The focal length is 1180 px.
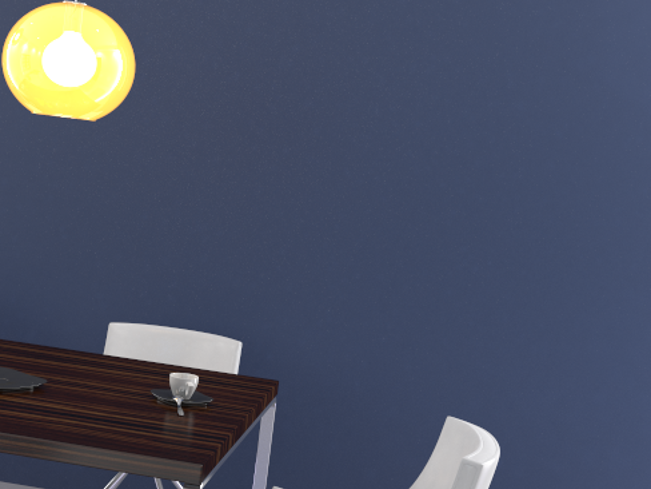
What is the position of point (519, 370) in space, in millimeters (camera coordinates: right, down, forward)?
(758, 493, 4643)

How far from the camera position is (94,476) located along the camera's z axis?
4870 millimetres

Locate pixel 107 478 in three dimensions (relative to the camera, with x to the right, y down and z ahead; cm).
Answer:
(-90, 97, 486)

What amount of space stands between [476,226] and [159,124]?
133cm

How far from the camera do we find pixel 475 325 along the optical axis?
15.3 feet

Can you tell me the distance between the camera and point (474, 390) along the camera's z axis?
467 centimetres

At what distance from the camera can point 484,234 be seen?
4.63 m

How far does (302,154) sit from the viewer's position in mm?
4697

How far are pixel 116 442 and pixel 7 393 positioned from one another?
508 millimetres

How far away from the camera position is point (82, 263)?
15.8 feet

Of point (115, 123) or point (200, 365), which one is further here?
point (115, 123)

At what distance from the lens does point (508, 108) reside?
15.1ft

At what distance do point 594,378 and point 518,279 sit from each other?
0.48m

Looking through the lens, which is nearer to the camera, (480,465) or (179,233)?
(480,465)

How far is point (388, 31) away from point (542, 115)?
2.22ft

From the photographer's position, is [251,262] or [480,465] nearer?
[480,465]

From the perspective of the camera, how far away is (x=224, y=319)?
477 cm

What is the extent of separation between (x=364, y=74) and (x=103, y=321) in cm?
146

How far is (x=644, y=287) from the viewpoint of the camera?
4570mm

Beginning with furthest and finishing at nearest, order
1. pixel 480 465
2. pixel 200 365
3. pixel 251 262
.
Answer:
1. pixel 251 262
2. pixel 200 365
3. pixel 480 465

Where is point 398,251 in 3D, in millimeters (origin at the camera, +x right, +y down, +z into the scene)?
(286, 29, 4675)

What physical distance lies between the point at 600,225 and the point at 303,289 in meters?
1.18

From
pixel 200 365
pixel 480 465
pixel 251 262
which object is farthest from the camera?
pixel 251 262
